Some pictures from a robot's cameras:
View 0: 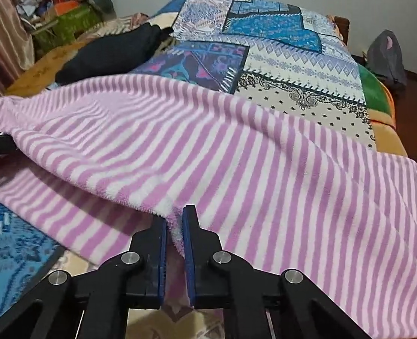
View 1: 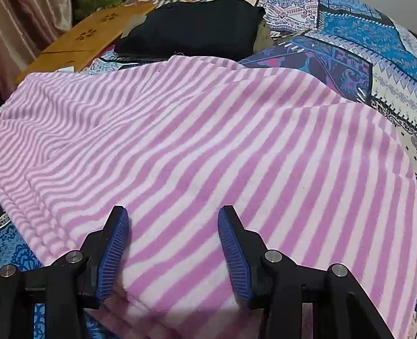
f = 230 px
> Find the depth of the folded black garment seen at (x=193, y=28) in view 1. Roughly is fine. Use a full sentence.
The folded black garment seen at (x=193, y=28) in view 1 lies at roughly 34 cm from the camera.
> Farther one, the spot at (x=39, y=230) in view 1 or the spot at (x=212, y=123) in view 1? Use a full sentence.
From the camera's viewpoint, the farther of the spot at (x=39, y=230) in view 1 and the spot at (x=212, y=123) in view 1 is the spot at (x=212, y=123) in view 1.
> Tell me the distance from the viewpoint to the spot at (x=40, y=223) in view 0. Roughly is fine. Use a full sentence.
From the look of it, the spot at (x=40, y=223) in view 0 is 13 cm from the camera.
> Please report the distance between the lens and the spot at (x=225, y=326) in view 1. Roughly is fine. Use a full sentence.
Measured from the camera, the spot at (x=225, y=326) in view 1 is 9 cm away.
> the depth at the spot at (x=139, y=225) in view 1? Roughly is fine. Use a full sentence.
The z-distance from the camera to the spot at (x=139, y=225) in view 1 is 13 cm.
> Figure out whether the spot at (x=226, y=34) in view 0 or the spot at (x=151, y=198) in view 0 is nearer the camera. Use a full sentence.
When the spot at (x=151, y=198) in view 0 and the spot at (x=226, y=34) in view 0 are compared by distance to the camera, the closer is the spot at (x=151, y=198) in view 0.
